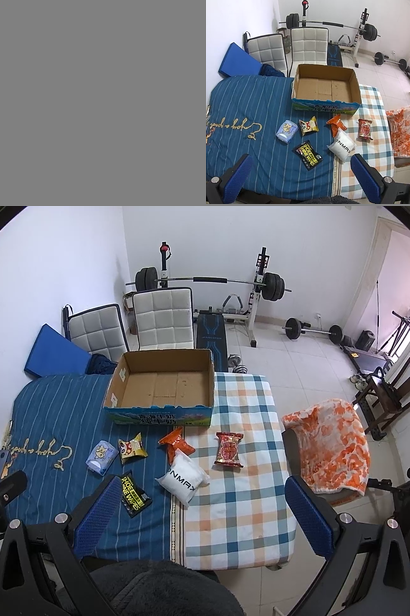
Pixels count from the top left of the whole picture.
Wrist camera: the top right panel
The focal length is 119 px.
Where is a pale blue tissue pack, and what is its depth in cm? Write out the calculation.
Location: (286, 131)
Opposite edges: (281, 140), (293, 122)
Size in the image = √((293 - 281)² + (140 - 122)²) = 22 px
Real size ≈ 10.2 cm
Depth = focal length × real size / size in the image = 119 × 10.2 / 22 = 55.2 cm
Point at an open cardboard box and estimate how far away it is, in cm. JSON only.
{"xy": [325, 108], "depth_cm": 56.2}
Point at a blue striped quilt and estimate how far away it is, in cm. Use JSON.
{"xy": [246, 112], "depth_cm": 61.2}
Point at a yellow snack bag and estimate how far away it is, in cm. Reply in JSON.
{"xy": [309, 125], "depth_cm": 53.8}
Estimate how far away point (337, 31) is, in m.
1.659
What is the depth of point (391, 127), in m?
0.706
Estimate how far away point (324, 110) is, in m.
0.586
